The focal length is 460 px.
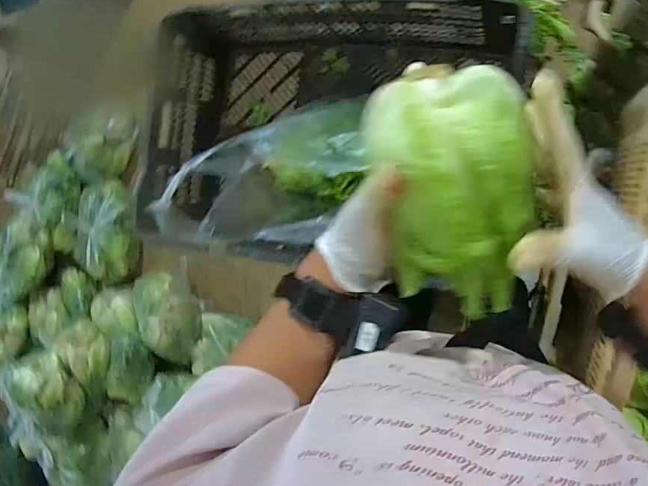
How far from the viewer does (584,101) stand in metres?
1.039

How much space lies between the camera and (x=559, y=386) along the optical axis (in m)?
0.266

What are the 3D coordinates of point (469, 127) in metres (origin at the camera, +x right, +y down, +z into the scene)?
(0.090, -0.074, 0.276)

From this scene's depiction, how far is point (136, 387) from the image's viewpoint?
4.636 ft

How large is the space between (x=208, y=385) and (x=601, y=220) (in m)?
0.318

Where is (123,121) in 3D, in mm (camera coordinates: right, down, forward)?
(-761, -453, 1563)

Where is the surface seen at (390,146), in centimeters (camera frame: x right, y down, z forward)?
(4.2, -6.3, 29.4)

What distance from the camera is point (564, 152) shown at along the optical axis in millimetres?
279

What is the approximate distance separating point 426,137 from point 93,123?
5.308ft

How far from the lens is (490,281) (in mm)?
316

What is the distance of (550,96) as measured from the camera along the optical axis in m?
0.278

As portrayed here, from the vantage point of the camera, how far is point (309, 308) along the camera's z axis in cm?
37.1

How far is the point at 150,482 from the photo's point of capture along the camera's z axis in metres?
0.223

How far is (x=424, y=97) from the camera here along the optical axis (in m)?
0.281
